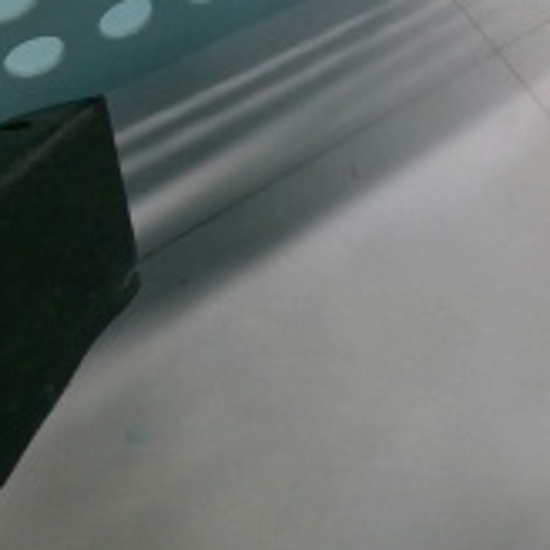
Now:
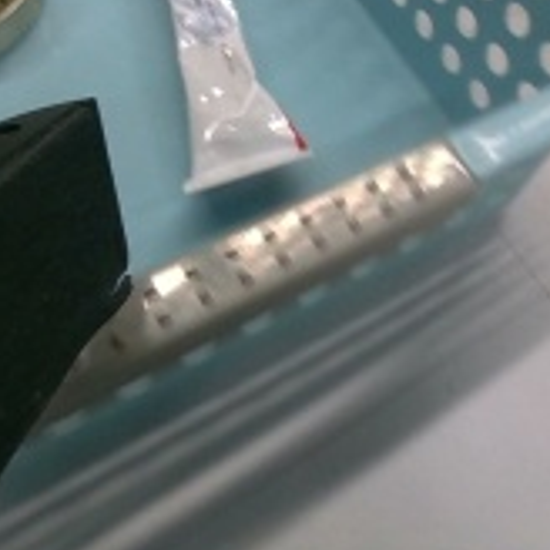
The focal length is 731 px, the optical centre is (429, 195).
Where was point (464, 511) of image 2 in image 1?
[371, 329]
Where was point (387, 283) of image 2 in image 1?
[268, 35]
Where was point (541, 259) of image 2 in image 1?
[489, 7]
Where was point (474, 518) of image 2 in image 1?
[385, 338]
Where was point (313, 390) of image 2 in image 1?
[156, 174]
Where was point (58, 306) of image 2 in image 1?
on the gripper
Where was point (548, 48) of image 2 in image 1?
out of view
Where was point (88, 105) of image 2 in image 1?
on the gripper
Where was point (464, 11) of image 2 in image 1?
out of view
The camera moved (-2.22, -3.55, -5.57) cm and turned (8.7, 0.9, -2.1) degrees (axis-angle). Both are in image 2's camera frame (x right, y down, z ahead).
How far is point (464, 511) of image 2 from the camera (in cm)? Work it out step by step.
Match in image 1: (371, 329)
Lens distortion: small
With the camera's turn undone = (371, 329) rotated by (-8.7, -0.9, 2.1) degrees = (350, 446)
Shift in x = 350 − 464 = -114 px
Pixels from centre = 350 − 429 = -79 px
Depth = (focal length × move right − pixels from centre × move ahead) / shift = (731 × (-2.22) − (-79) × (-5.57)) / (-114) = (-1622.82 − 440.03) / (-114) = -2062.85 / (-114) = 18.1 cm
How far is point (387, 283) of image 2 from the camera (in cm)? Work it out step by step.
Match in image 1: (268, 35)
Lens distortion: small
With the camera's turn undone = (268, 35) rotated by (-8.7, -0.9, 2.1) degrees = (263, 142)
Shift in y = 142 − 283 = -141 px
Pixels from centre = 142 − 195 = -53 px
Depth = (focal length × move down − pixels from centre × move ahead) / shift = (731 × (-3.55) − (-53) × (-5.57)) / (-141) = (-2595.05 − 295.21) / (-141) = -2890.26 / (-141) = 20.5 cm
